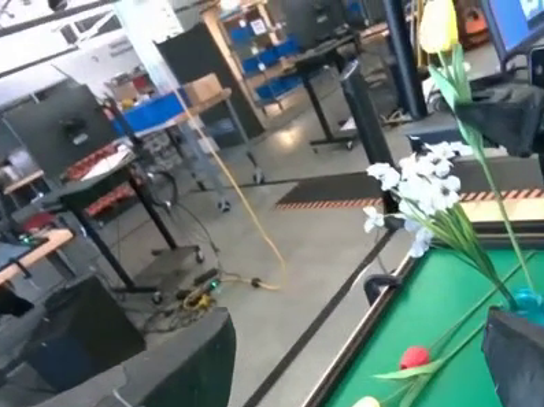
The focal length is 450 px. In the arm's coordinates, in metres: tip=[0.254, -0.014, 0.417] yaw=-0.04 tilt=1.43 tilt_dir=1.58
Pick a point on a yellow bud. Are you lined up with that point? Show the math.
Yellow bud: pixel (436, 26)
Going straight down, the gripper lands: below the image
Offset right in the image ≈ 0.103 m
Offset up in the image ≈ 0.349 m
Image right, in the arm's axes = (cos(yaw), sin(yaw)) = (cos(-0.04), sin(-0.04)) = (0.999, -0.040)
Image up, in the arm's axes = (-sin(yaw), cos(yaw)) = (0.040, 0.999)
Move = offset right × image right + offset up × image up = 0.103 × (0.999, -0.040) + 0.349 × (0.040, 0.999) = (0.117, 0.345) m
New position = tip + move = (0.254, -0.014) + (0.117, 0.345) = (0.371, 0.331) m
Distance to move = √(0.117² + 0.345²) = 0.364 m
Lined up (within 0.02 m)? 0.364 ≥ 0.02, so no
